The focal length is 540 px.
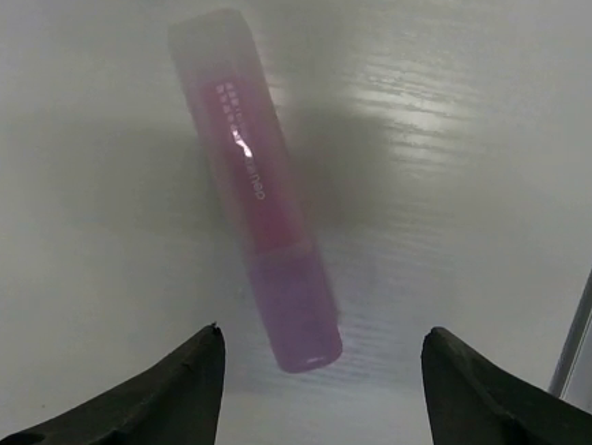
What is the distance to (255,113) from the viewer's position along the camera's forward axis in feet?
0.554

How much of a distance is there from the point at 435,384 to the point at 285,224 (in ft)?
0.225

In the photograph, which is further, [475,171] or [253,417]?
[253,417]

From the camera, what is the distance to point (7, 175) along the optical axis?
183 mm

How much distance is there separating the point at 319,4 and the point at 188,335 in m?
0.121

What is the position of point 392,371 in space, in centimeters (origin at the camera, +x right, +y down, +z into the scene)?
(3.7, 5.7, 20.0)

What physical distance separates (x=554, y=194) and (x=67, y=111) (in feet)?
0.539

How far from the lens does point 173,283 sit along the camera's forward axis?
192 millimetres

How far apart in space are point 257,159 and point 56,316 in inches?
3.77

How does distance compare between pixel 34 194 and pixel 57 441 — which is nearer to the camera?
pixel 57 441

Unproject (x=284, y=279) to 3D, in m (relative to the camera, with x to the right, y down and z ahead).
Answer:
(-0.004, 0.018, 0.173)

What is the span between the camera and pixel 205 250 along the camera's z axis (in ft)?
0.619

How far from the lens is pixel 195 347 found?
12.6 cm

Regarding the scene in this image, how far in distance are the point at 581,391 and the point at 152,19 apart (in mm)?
209

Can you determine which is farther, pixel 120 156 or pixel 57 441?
pixel 120 156

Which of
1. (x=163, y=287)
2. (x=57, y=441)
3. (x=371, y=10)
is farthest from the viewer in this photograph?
(x=163, y=287)

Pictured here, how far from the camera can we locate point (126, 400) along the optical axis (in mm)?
94

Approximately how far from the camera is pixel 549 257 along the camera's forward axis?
7.40 inches

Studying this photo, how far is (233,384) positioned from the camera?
0.202 m

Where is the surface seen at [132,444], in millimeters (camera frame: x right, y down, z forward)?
(-24, 33, 79)

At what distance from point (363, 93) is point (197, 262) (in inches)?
3.17

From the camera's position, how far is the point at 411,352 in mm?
198

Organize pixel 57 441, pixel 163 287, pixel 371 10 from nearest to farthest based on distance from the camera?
pixel 57 441 → pixel 371 10 → pixel 163 287
